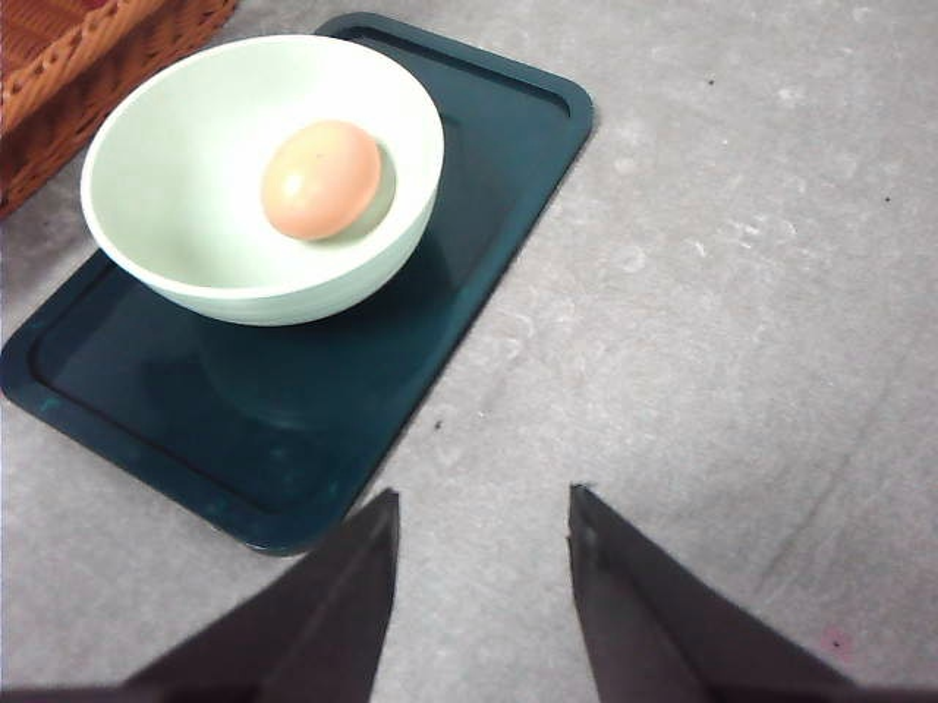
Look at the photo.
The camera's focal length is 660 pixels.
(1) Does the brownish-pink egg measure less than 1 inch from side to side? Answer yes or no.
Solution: no
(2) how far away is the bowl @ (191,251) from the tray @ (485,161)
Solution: About 5.5 inches.
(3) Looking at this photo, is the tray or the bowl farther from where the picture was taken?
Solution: The more distant is the tray.
